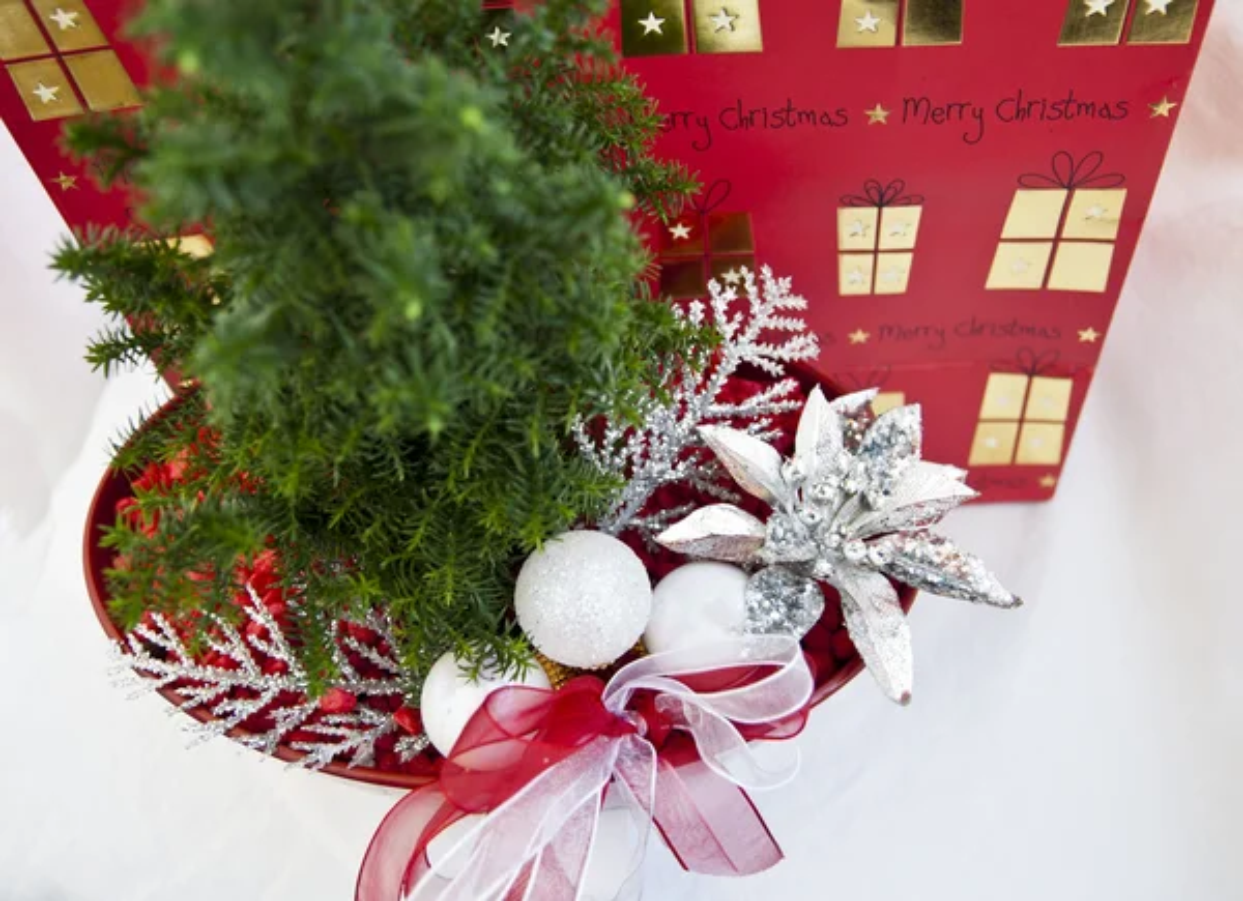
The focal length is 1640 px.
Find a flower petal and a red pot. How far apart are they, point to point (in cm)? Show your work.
Flower petal: pixel (939, 568), depth ≈ 56.4 cm
Red pot: pixel (96, 560), depth ≈ 62.0 cm
Difference in the image plane ≈ 30.7 cm
Depth difference = 62.0 - 56.4 = 5.6 cm
Total distance = √(difference in the image plane² + depth difference²) = √(30.7² + 5.6²) = 31.2 cm
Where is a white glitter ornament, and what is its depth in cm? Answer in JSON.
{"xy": [583, 599], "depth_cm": 53.2}
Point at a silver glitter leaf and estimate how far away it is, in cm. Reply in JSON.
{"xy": [268, 688], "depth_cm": 57.5}
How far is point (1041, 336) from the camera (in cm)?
68.6
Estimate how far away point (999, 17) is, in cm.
57.0
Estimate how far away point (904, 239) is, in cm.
65.0
